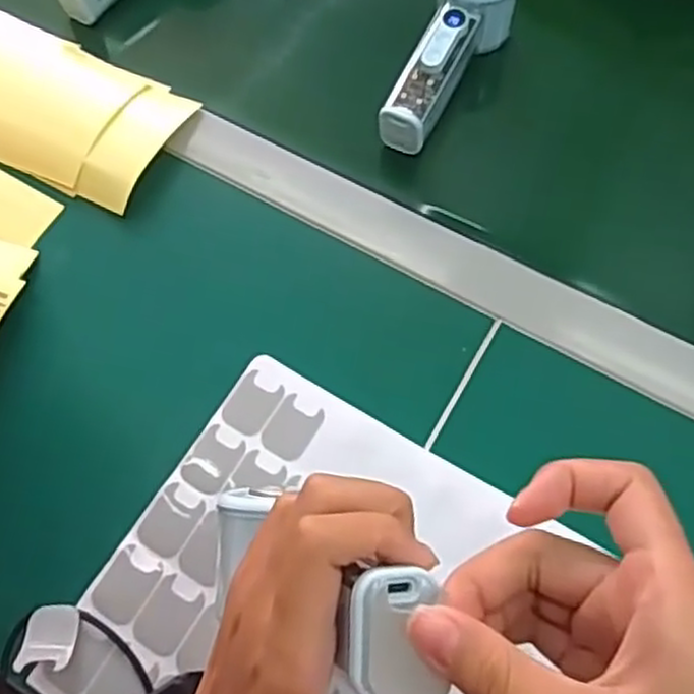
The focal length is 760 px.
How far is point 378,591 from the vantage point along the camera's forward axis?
0.241 meters

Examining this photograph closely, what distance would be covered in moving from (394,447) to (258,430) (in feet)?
0.243

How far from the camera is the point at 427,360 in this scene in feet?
1.471

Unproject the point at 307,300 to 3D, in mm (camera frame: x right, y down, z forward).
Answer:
(-24, -29, 461)

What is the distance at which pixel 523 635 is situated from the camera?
26.9cm

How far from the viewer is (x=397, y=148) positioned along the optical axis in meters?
0.502

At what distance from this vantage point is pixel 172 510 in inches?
15.89

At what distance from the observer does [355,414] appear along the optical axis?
42.0cm

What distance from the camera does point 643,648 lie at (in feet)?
0.692

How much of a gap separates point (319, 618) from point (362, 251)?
27.4cm

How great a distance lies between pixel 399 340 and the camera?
1.487ft

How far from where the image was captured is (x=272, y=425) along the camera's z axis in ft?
1.378

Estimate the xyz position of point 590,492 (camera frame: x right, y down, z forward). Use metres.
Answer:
(0.076, 0.045, 0.243)

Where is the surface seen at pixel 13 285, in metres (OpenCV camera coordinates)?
(-0.202, -0.038, 0.455)
